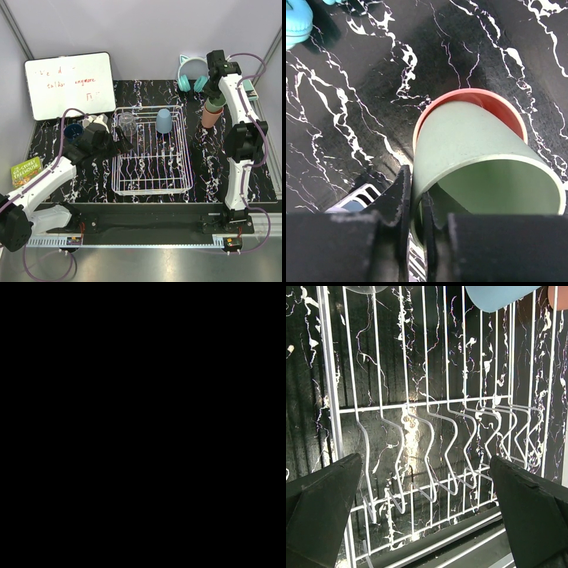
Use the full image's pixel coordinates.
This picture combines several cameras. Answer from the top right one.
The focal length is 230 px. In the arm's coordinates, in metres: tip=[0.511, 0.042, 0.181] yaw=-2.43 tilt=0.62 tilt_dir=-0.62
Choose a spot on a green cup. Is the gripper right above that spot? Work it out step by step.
Green cup: pixel (481, 170)
Going straight down, the gripper lands at: (439, 125)
Offset right in the image ≈ 0.045 m
Offset up in the image ≈ -0.009 m
Image right, in the arm's axes = (cos(yaw), sin(yaw)) = (cos(-2.43), sin(-2.43)) = (-0.757, -0.653)
Image up, in the arm's axes = (-sin(yaw), cos(yaw)) = (0.653, -0.757)
Move = offset right × image right + offset up × image up = 0.045 × (-0.757, -0.653) + (-0.009) × (0.653, -0.757) = (-0.040, -0.023) m
Goal = tip + move = (0.511, 0.042) + (-0.040, -0.023) = (0.471, 0.019) m
Distance to move = √((-0.040)² + (-0.023)²) = 0.046 m
Lined up (within 0.02 m)? 0.046 ≥ 0.02, so no
